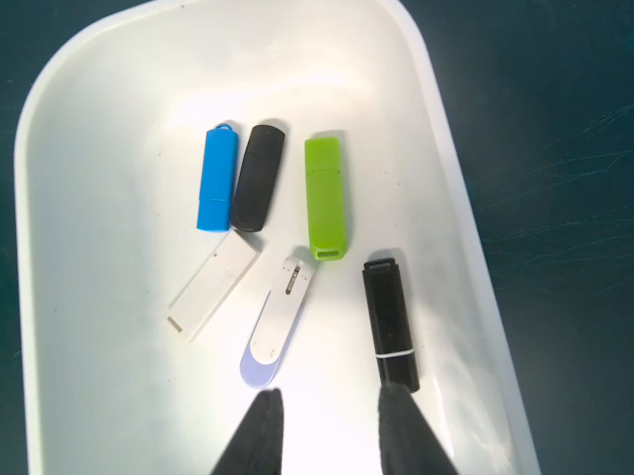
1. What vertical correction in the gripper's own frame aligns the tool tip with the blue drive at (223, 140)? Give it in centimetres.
up: 3.1 centimetres
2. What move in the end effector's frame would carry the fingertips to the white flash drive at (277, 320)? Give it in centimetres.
left: 2.4 centimetres, down: 4.4 centimetres, forward: 8.4 centimetres
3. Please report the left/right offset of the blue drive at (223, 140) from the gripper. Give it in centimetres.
left: 5.6 centimetres
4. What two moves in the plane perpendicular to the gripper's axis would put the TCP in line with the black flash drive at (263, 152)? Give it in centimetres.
left: 3.3 centimetres, up: 2.6 centimetres
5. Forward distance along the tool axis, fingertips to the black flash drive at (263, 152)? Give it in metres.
roughly 0.129 metres
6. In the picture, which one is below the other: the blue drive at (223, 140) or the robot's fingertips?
the robot's fingertips
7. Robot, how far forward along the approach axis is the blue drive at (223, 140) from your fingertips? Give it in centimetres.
roughly 13.3 centimetres
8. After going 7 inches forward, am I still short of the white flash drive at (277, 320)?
no
